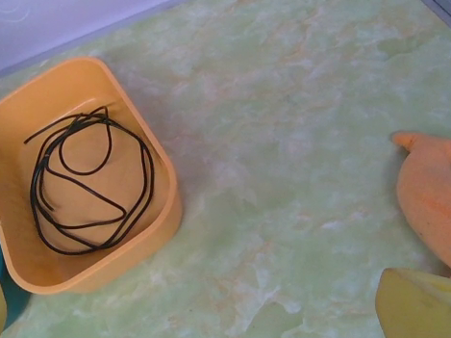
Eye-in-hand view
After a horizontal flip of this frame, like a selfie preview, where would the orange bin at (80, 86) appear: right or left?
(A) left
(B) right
B

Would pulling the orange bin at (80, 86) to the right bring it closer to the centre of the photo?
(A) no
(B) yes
B

